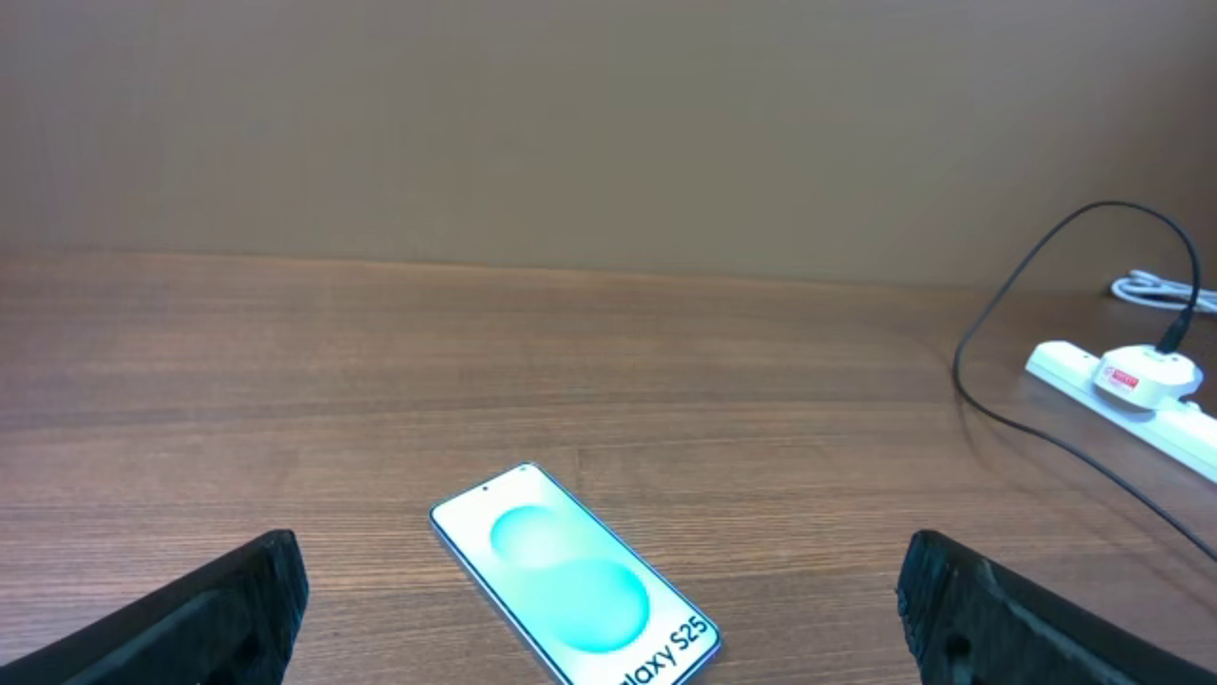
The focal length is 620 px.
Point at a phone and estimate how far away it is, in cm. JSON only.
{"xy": [615, 628], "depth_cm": 26.9}
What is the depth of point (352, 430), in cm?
37.3
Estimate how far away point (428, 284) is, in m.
0.561
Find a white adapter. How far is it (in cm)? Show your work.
Position in the image: (1143, 377)
Opposite edges: (1119, 426), (1161, 355)
Span in the image = √((1161 − 1119)² + (426 − 355)²) = 82 px
True span ≈ 6.1 cm
Distance = focal length × true span ÷ span in the image = 620 × 6.1 ÷ 82 = 46.1 cm
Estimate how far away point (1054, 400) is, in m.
0.516
